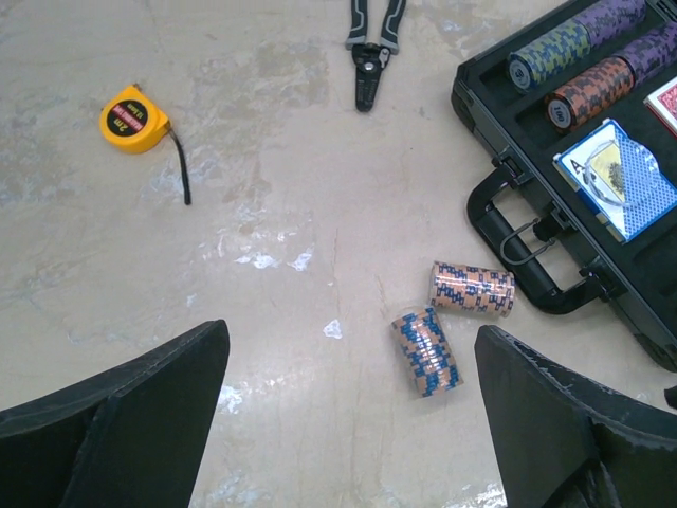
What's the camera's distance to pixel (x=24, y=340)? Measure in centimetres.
43.3

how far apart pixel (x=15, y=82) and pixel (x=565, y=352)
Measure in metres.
0.613

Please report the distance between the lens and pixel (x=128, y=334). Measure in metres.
0.427

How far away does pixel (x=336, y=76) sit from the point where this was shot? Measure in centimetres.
47.6

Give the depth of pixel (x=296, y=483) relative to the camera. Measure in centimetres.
38.5

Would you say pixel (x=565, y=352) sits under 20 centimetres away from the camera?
nope

